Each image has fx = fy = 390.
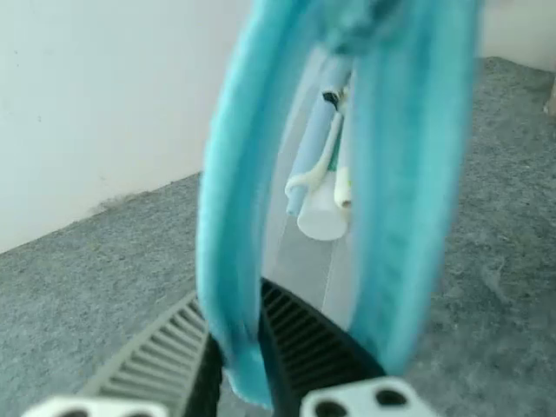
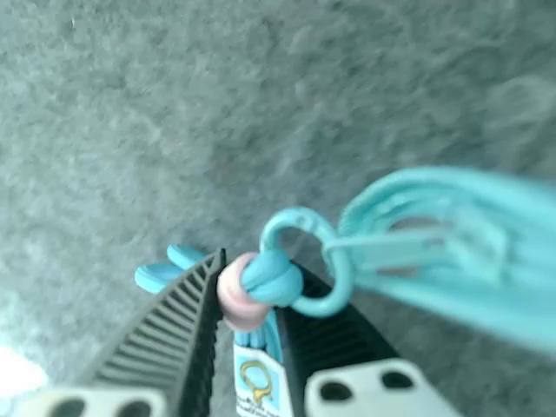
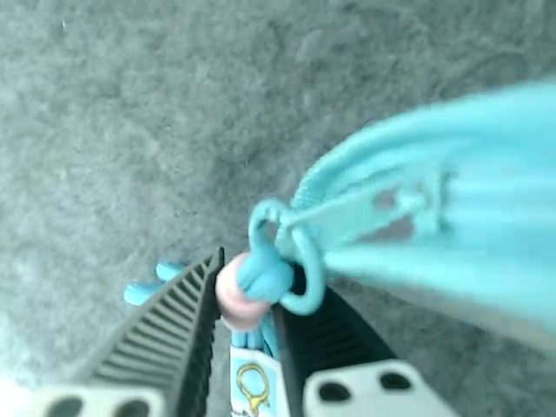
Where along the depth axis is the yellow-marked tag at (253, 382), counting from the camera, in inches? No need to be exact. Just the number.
5

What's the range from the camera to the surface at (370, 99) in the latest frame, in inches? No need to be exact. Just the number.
5

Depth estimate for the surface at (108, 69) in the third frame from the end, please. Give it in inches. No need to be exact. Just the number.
16

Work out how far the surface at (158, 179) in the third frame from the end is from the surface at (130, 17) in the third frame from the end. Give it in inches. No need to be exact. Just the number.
7

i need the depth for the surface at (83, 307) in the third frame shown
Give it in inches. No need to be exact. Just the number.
6

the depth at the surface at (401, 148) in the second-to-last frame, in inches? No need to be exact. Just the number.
6

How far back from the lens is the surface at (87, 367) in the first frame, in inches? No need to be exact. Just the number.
11

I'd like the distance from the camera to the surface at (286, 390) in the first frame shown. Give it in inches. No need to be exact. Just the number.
3

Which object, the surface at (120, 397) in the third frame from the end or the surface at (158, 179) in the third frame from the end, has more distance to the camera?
surface at (158, 179) in the third frame from the end

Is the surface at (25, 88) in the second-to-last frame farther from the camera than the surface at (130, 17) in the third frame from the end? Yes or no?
no

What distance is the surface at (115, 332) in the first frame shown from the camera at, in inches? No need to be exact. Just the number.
12

